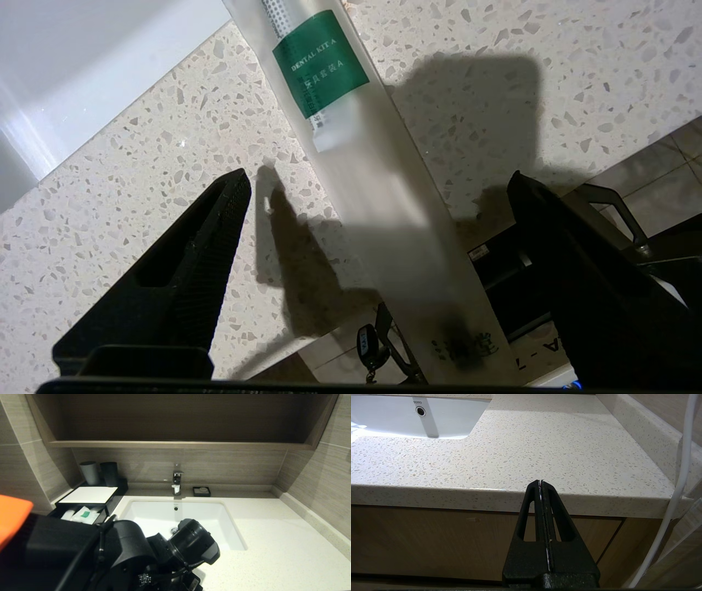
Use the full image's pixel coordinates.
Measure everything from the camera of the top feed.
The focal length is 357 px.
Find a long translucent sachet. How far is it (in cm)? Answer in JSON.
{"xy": [351, 137], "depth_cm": 13.0}
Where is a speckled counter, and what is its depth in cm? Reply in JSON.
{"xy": [165, 192], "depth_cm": 16.0}
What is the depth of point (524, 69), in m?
0.128
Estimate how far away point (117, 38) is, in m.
0.296
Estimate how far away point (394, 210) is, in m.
0.134
